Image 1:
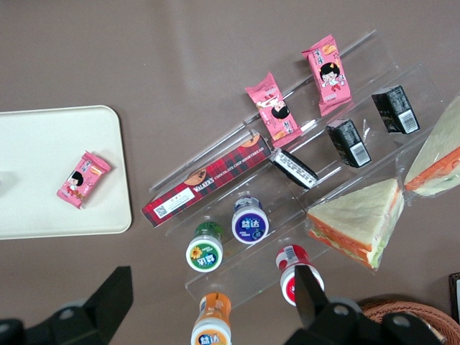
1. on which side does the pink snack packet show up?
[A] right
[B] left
A
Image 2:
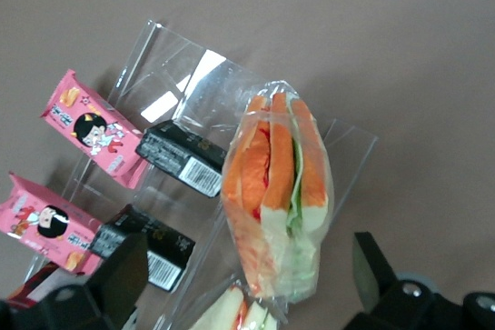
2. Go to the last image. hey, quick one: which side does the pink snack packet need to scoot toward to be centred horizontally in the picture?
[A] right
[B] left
A
